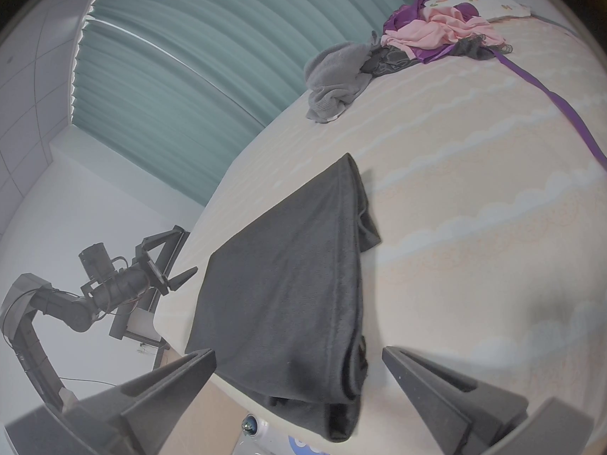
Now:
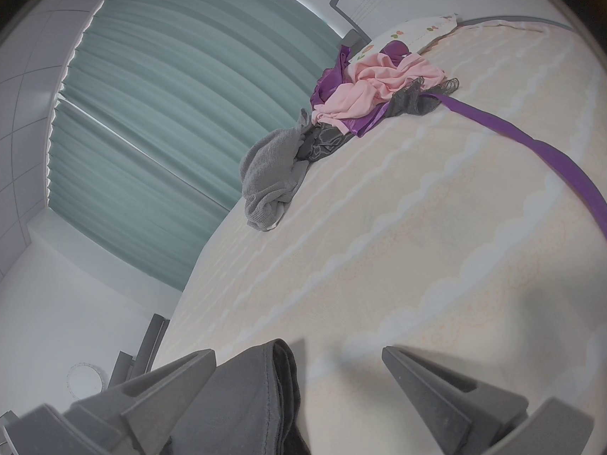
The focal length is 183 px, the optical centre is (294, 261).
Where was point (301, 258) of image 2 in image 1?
[367, 129]
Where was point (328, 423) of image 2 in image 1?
[397, 206]
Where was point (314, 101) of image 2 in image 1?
[387, 27]
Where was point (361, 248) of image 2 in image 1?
[422, 118]
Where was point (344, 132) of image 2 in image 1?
[410, 57]
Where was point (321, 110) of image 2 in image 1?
[392, 35]
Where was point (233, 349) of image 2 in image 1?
hidden
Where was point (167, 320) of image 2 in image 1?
[187, 231]
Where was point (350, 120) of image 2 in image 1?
[418, 49]
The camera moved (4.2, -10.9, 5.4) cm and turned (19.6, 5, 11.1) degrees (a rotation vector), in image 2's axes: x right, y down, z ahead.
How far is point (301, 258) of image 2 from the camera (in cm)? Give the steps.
In image 1: (367, 129)
Lens distortion: too large to triangulate
Depth ≈ 21.1 cm
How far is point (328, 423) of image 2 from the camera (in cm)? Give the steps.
In image 1: (397, 206)
Lens distortion: too large to triangulate
Depth ≈ 8.9 cm
